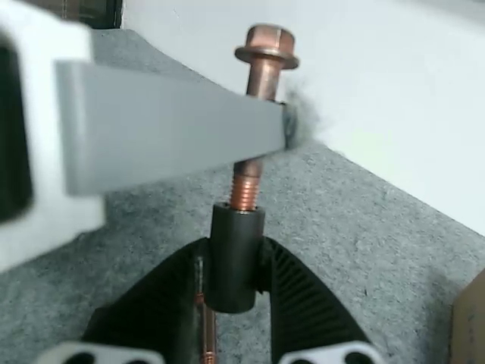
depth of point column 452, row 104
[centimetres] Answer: Roughly 39.7 centimetres.
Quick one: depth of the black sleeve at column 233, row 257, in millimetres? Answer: Roughly 122 millimetres.
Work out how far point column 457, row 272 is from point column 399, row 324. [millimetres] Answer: Roughly 120 millimetres in a straight line.
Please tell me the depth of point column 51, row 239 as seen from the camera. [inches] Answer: 2.5 inches.
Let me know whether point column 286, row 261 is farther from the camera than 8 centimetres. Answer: Yes.
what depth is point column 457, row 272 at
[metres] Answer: Roughly 0.348 metres from the viewpoint.
